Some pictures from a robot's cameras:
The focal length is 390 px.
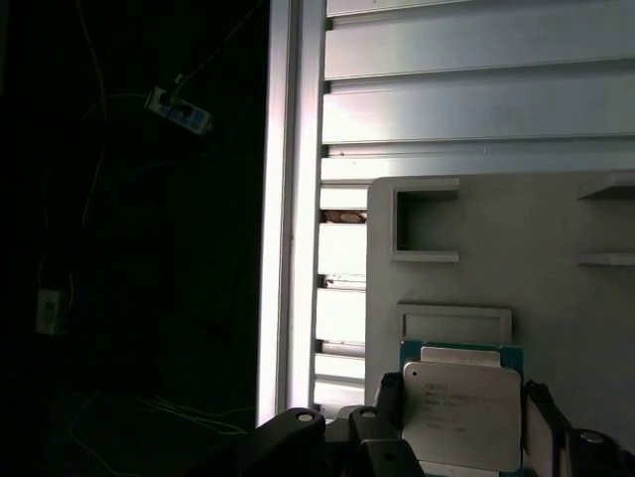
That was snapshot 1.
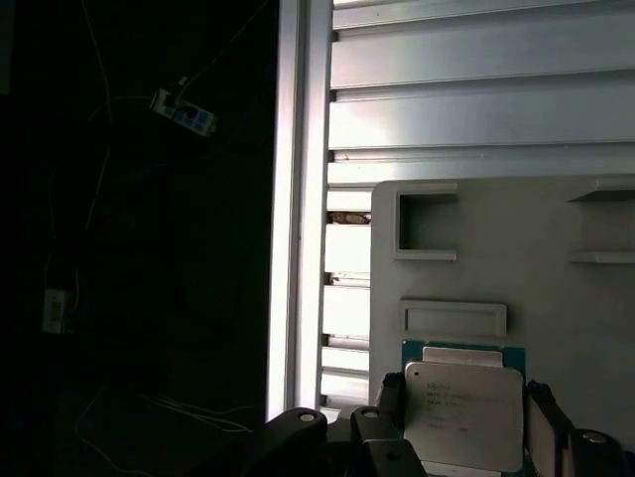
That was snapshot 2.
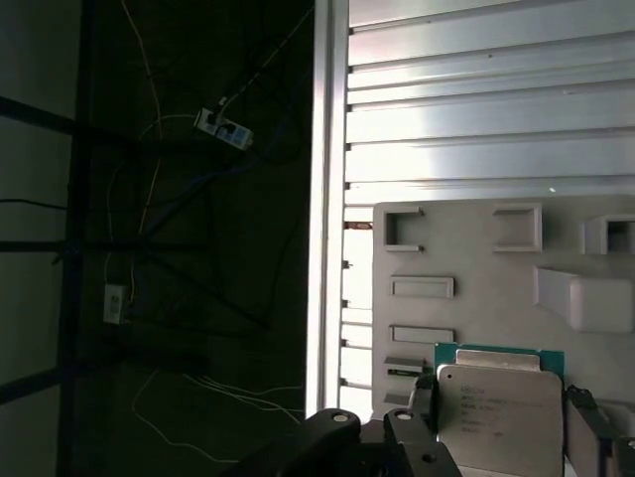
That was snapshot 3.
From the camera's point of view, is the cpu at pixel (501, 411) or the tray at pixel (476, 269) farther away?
The tray lies farther out.
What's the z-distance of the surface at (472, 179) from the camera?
Depth: 35 centimeters.
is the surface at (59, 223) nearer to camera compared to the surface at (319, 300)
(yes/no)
no
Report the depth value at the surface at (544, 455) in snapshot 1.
12 centimeters or so.
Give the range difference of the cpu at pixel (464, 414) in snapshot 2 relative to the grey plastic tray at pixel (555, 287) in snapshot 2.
-6 centimeters, approximately.
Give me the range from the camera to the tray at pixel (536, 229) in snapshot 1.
It's roughly 20 centimeters from the lens.
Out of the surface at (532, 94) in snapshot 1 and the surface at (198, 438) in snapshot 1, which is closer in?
The surface at (532, 94) in snapshot 1 sits closer.
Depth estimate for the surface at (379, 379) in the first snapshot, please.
That's 22 centimeters.
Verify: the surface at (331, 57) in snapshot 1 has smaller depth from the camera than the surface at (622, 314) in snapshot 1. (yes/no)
no
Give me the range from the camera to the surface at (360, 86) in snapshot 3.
Roughly 38 centimeters.
